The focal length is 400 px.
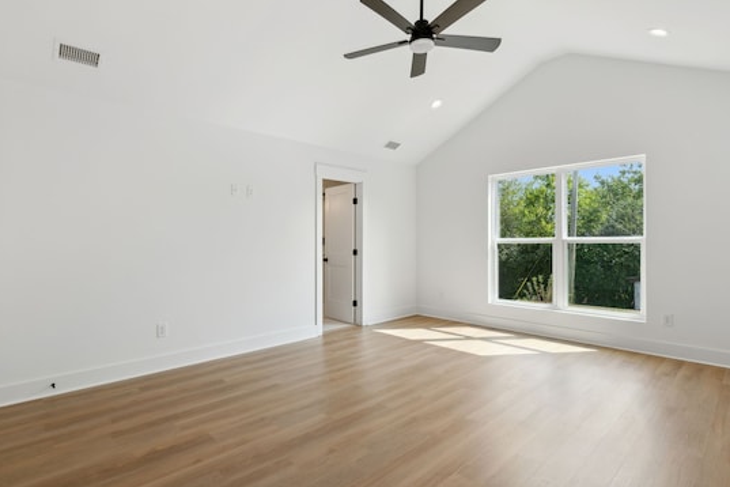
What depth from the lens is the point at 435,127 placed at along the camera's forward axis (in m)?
5.82

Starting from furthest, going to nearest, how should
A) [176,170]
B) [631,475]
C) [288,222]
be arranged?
[288,222]
[176,170]
[631,475]

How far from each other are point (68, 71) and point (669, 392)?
548 cm

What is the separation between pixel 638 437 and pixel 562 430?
0.44 metres

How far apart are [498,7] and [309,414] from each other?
4009 mm

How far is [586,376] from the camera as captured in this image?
145 inches

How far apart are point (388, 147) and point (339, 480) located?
459 centimetres

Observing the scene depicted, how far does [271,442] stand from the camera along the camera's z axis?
2.51 m

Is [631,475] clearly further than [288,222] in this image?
No

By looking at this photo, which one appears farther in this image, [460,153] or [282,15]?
[460,153]

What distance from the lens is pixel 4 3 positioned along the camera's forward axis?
8.67 ft

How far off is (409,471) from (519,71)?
16.2 ft

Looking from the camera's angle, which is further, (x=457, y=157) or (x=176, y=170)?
(x=457, y=157)

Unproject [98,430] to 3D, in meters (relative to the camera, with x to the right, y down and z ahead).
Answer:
(-1.79, 1.25, 2.67)

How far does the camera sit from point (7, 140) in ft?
10.1

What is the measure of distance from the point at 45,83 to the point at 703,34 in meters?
5.18

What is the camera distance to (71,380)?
11.0 feet

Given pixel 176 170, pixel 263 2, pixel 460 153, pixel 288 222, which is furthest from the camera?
pixel 460 153

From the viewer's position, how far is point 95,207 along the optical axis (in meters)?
3.49

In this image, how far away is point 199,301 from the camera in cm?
415

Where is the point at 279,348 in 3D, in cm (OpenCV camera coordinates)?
(-100, 123, 466)

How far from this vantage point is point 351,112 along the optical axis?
4.84 meters

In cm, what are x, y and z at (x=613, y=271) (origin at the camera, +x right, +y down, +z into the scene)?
(294, 33, 478)
